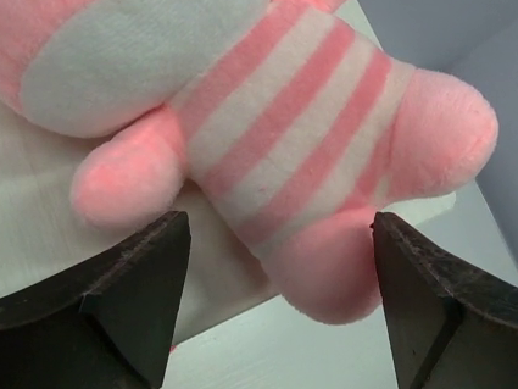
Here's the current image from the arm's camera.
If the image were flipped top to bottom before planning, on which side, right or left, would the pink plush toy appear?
left
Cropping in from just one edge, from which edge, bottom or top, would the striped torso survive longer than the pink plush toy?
top
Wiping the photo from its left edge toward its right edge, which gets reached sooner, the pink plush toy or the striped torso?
the pink plush toy
